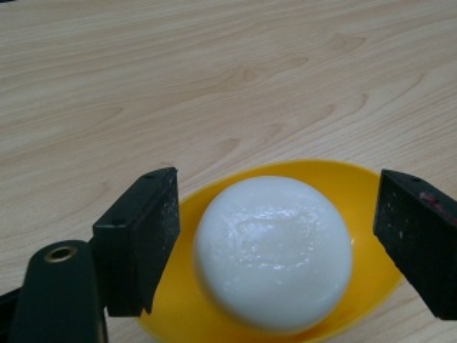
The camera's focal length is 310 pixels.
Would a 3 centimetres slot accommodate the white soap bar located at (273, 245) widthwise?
Nope.

